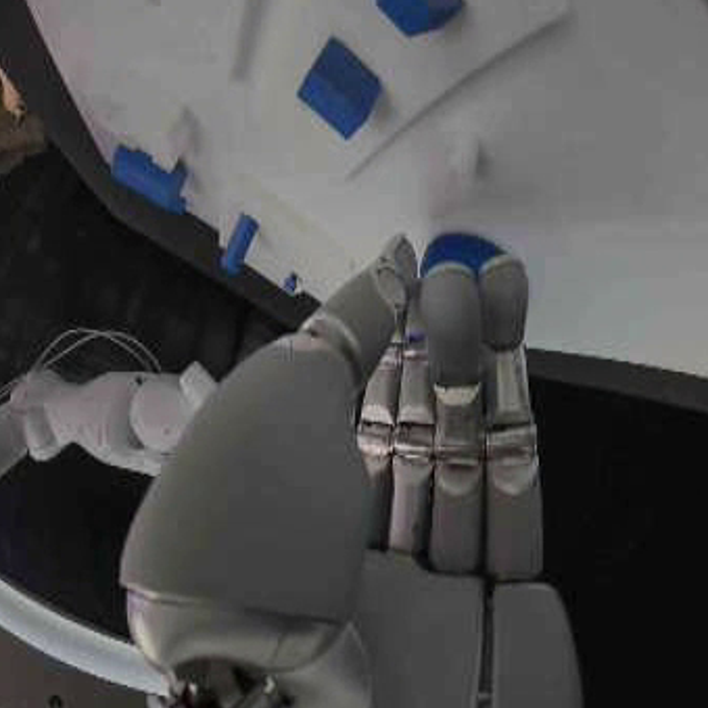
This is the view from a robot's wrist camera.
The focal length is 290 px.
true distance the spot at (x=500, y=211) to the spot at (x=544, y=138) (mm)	38
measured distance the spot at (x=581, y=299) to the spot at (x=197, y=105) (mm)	223
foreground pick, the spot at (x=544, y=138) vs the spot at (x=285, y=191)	spot at (x=544, y=138)
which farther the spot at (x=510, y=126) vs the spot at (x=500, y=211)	spot at (x=500, y=211)
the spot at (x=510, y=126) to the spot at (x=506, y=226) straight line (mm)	45
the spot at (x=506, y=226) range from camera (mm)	117
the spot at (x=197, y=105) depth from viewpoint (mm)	122
